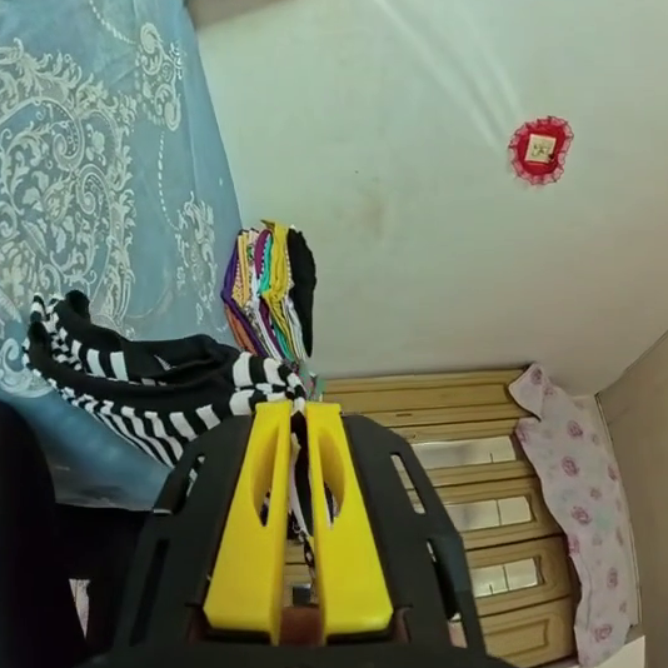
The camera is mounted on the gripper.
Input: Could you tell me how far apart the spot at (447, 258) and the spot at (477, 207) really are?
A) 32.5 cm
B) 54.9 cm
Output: A
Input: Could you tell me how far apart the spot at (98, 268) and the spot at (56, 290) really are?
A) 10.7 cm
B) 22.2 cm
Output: A
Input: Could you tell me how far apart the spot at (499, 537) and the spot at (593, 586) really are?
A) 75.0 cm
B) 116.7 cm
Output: A
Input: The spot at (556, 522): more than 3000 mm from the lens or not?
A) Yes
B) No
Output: B
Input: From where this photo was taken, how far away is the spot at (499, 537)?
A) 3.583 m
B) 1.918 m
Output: B
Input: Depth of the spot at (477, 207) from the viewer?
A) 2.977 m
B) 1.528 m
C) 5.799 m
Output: B
